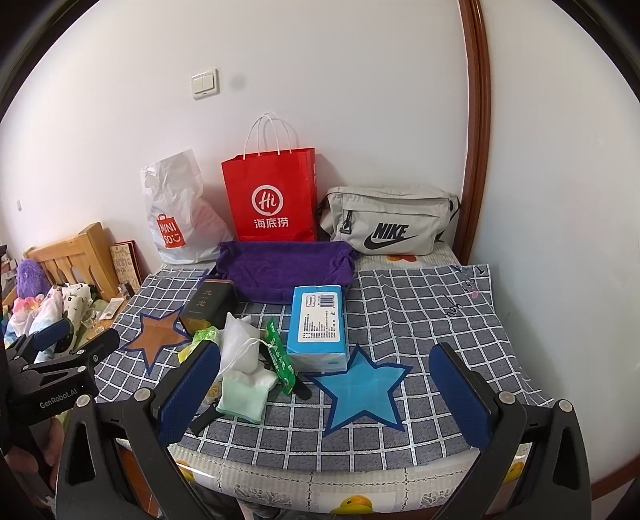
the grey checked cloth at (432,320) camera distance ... 44.9 centimetres.
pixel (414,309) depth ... 48.4 centimetres.
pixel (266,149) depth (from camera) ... 63.7 centimetres.
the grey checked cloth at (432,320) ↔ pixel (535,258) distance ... 30.5 centimetres.
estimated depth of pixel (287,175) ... 56.8 centimetres.
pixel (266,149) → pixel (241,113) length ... 13.8 centimetres.
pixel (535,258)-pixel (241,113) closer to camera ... Pixel (535,258).
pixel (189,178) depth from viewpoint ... 51.6 centimetres.
